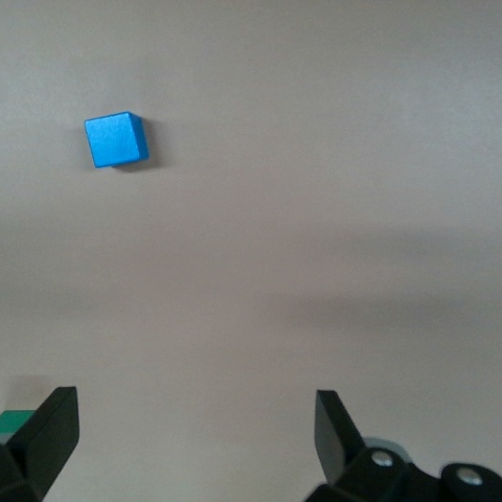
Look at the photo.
Input: How much distance separates the camera from the blue block at pixel (116, 138)?
(a) 41.3cm
(b) 85.3cm
Output: a
Input: Judging by the image, how wide do you think the blue block at pixel (116, 138) is?
(a) 5.6cm
(b) 11.3cm
(c) 2.8cm
Output: a
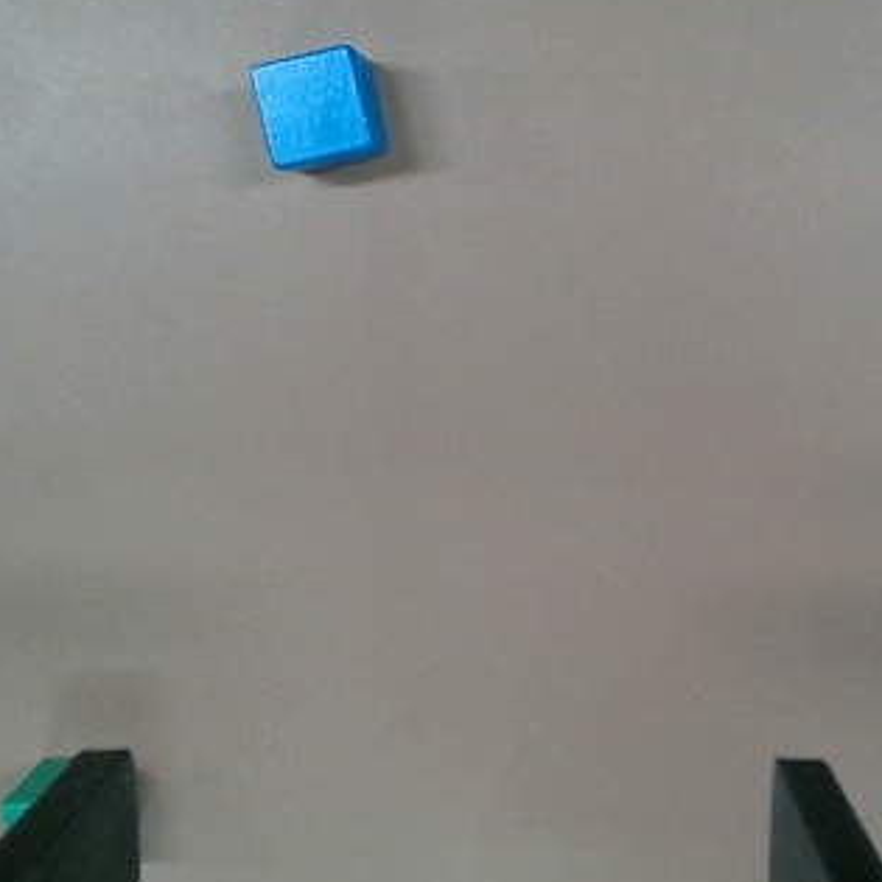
Input: How much distance separates the camera from the blue block at pixel (320, 93)?
(a) 50.5cm
(b) 5.5cm
(c) 11.5cm
(d) 24.1cm
Output: a
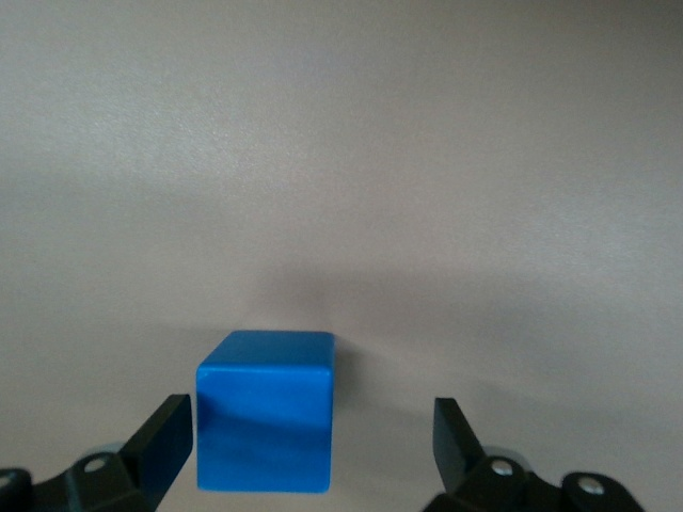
Input: How much distance separates the camera from the blue block?
(a) 25.0cm
(b) 14.6cm
(c) 42.7cm
(d) 73.0cm
Output: b
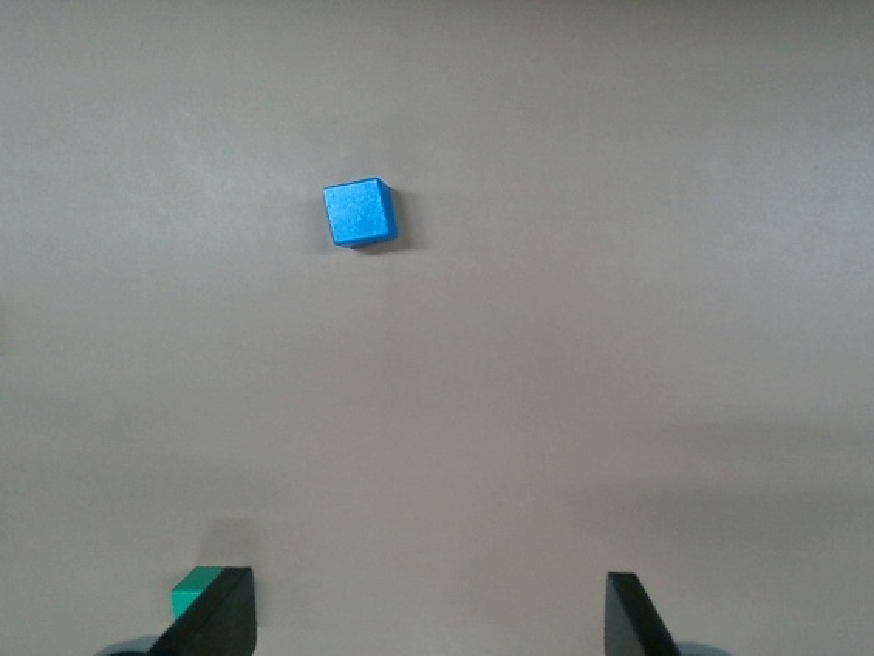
Input: How much distance separates the camera from the blue block at pixel (359, 205)?
(a) 11.4cm
(b) 24.0cm
(c) 5.4cm
(d) 50.6cm
Output: d
